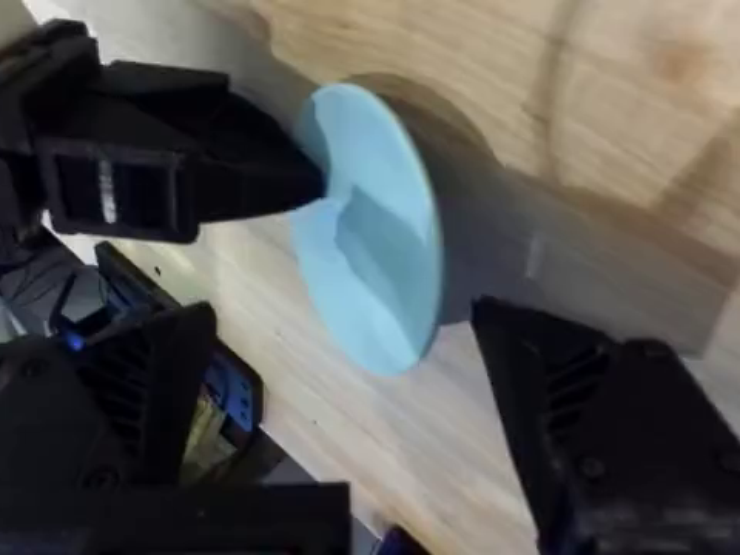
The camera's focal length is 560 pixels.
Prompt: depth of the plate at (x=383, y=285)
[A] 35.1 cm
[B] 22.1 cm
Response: B

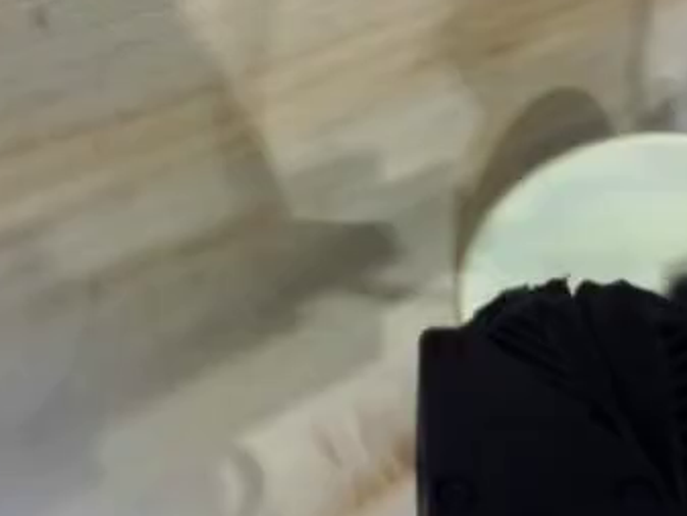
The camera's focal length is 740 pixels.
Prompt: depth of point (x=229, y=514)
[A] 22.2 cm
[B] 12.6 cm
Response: A

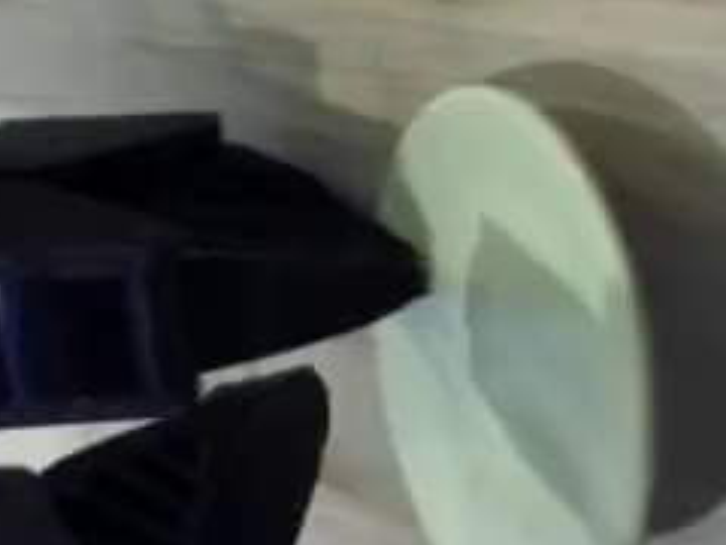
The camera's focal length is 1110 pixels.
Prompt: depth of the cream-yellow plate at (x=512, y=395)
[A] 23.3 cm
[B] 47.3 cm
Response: A

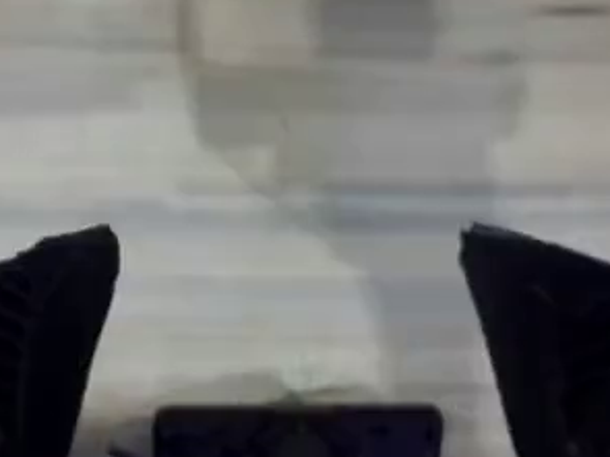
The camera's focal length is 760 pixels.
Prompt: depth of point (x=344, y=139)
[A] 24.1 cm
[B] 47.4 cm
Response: B

